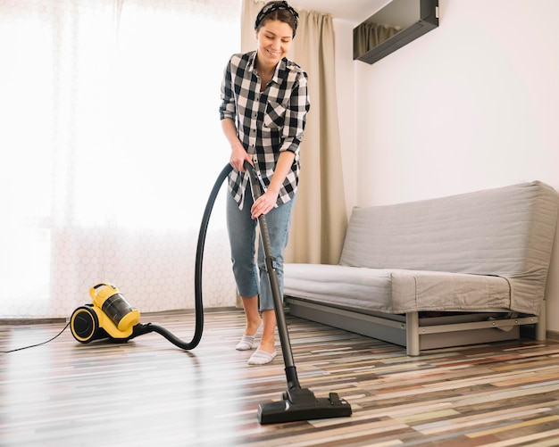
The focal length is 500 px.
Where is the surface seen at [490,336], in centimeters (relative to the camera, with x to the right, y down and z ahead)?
(101, 54, 242)

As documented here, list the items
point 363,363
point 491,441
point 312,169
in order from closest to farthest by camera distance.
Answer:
point 491,441
point 363,363
point 312,169

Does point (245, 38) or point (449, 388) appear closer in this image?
point (449, 388)

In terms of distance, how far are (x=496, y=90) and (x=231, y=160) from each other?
1.69 metres

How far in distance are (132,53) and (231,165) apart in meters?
1.92

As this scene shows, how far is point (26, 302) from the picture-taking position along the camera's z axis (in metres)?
3.12

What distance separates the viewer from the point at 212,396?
1.51 meters

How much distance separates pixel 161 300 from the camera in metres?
3.42

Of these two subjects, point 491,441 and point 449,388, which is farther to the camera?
point 449,388

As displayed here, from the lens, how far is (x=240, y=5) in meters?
3.74

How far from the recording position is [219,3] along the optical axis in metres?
3.71

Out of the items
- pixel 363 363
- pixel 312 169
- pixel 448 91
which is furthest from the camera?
pixel 312 169

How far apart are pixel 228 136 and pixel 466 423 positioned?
4.41 ft

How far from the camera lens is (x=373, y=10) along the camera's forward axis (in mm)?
3855

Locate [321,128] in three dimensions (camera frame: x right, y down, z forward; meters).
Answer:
(0.33, -0.73, 3.89)

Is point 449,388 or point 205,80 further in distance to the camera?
point 205,80

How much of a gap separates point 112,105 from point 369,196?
1.96 metres

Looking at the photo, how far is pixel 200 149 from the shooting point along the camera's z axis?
3.57 m

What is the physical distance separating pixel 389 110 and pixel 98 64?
2.04m

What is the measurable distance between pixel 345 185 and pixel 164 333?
2139mm

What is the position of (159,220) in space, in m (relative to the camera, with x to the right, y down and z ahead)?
(-0.82, -0.02, 3.45)

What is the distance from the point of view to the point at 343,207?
3865mm

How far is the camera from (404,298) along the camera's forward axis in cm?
209
